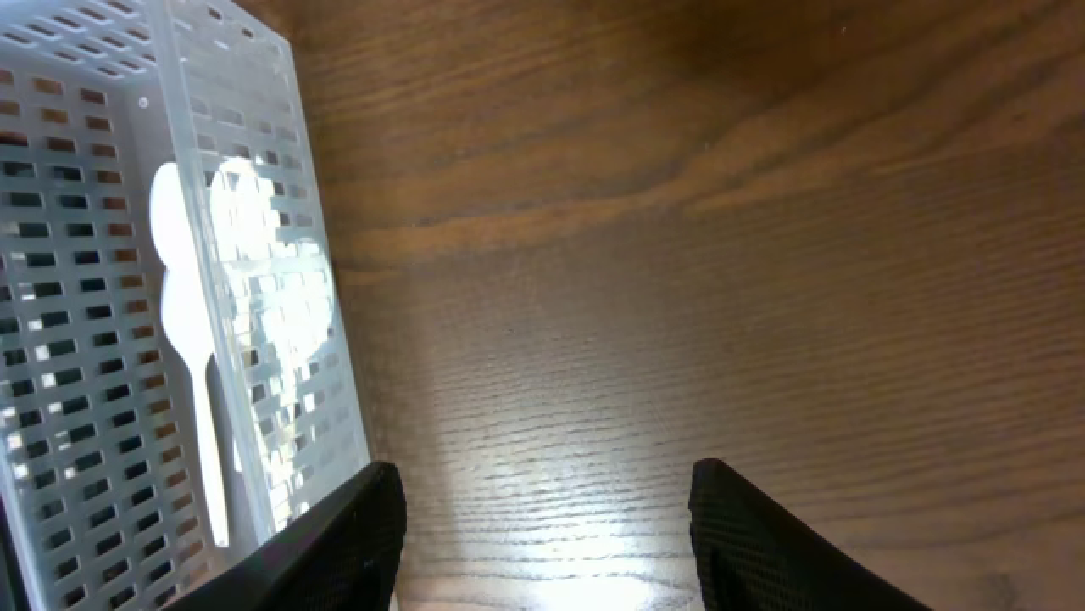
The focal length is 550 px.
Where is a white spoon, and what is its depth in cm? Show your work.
Position in the image: (187, 325)
Edge pixels: (156, 172), (228, 535)
Size in pixels = √((228 − 156)² + (535 − 172)²) = 370 px
Actual size ≈ 20.3 cm
Depth = focal length × actual size ÷ size in pixels = 550 × 20.3 ÷ 370 = 30.2 cm
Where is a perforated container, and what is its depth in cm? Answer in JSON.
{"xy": [104, 104], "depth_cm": 28.1}
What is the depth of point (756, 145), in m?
0.24
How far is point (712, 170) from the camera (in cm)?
24.1
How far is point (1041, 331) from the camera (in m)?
0.22
